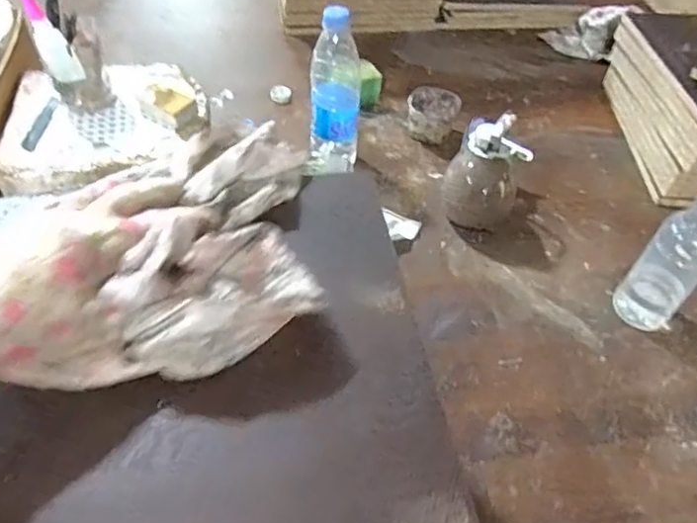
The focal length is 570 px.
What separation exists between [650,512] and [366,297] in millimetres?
386

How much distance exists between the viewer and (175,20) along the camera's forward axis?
1079 mm

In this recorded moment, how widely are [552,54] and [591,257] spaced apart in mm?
480

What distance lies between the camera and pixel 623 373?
0.621m

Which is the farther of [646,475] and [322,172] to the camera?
[646,475]

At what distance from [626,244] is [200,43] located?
825mm

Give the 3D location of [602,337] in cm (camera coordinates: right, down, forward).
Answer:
(29.1, 8.7, 64.6)

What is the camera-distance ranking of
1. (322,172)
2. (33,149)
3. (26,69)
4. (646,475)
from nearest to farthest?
(322,172)
(646,475)
(33,149)
(26,69)

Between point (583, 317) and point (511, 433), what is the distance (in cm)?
19.2

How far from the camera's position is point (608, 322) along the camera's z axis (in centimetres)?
67.7

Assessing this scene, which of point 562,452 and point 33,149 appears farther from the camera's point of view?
point 33,149

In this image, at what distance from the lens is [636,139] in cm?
87.6

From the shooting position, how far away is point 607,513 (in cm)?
52.2

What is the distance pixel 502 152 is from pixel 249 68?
0.629 m

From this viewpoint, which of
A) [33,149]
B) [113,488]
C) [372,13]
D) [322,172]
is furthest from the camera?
[372,13]

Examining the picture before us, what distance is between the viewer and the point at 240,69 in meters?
1.108

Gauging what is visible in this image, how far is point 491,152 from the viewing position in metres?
0.671

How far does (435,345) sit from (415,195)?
0.769ft

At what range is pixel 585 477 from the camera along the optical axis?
1.792 feet

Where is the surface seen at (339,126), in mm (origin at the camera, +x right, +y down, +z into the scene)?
(-11, -178, 758)

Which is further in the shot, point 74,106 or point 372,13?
point 372,13

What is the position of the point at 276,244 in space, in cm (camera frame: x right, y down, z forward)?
(-4.5, -1.0, 36.2)

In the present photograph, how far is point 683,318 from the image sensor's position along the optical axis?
68.1cm
